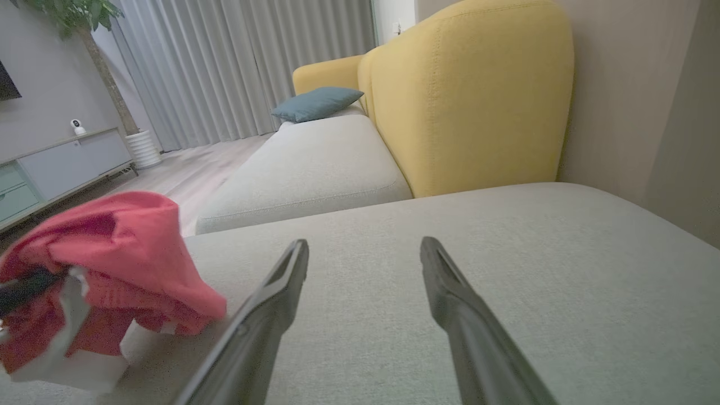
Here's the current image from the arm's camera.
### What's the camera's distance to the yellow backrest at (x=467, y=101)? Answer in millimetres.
519

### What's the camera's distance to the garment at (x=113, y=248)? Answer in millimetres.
172

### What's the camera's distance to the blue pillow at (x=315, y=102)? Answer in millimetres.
1665

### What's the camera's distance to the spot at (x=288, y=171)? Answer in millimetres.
773

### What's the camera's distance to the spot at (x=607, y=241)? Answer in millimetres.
314

